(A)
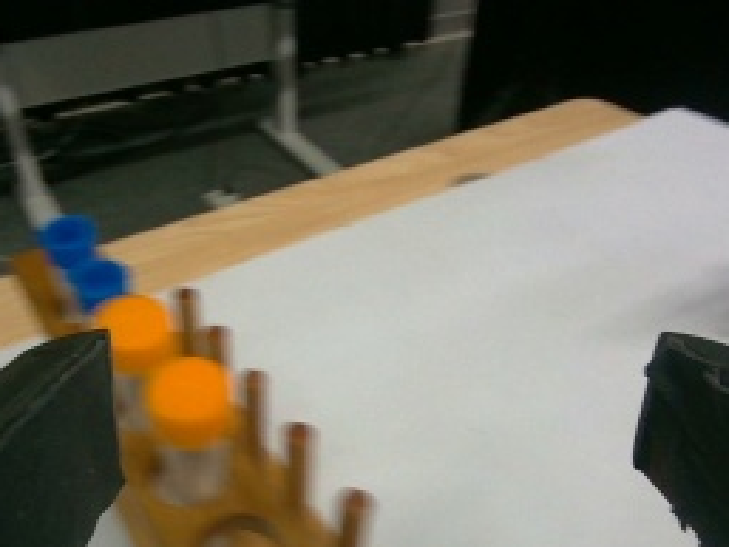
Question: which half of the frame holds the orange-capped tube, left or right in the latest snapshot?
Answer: left

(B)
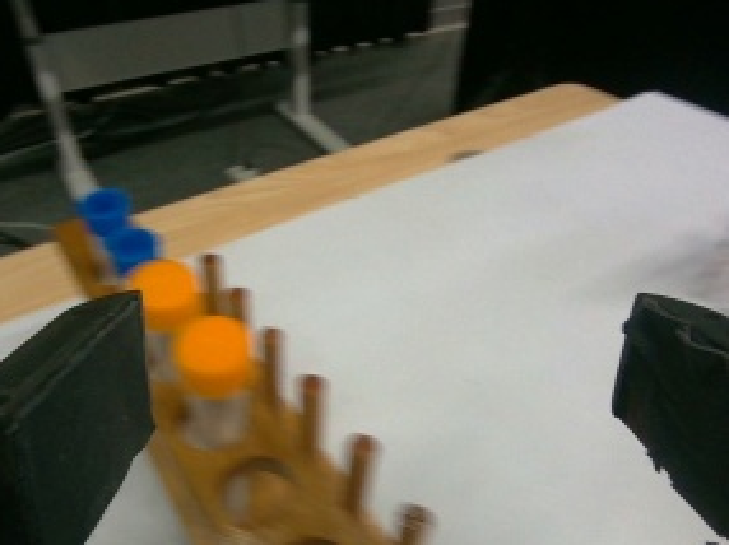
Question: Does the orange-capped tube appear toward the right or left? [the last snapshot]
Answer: left

